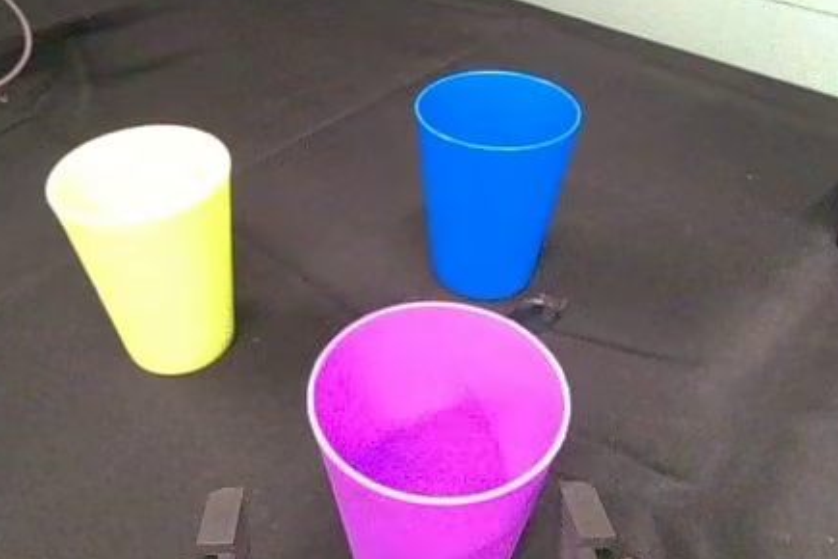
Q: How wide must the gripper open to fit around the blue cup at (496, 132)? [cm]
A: ~5.2 centimetres
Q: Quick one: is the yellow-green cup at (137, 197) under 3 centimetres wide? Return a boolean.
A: False
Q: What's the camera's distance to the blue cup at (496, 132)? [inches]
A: ~13.1 inches
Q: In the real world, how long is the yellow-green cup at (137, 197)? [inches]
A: ~3.7 inches
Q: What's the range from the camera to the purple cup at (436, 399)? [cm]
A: ~22.8 centimetres
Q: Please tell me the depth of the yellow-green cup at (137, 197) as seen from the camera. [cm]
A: ~29.3 centimetres
